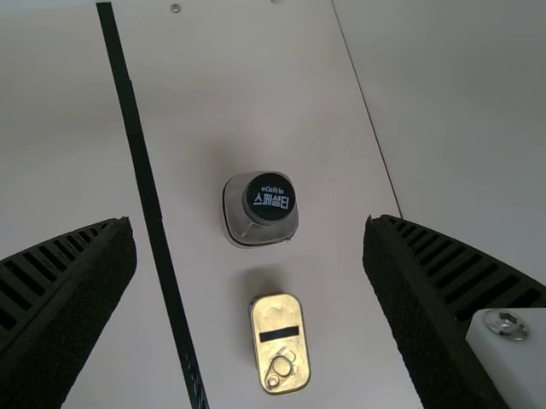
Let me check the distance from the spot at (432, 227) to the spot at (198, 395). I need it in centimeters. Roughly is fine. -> Close to 34 cm.
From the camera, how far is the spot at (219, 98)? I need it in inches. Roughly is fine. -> 17 in.
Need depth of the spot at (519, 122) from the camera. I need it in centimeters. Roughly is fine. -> I'd say 28 cm.
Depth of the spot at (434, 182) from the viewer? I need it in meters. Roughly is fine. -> Roughly 0.39 m from the viewpoint.
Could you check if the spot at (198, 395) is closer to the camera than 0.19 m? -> No
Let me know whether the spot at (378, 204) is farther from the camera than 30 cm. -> Yes
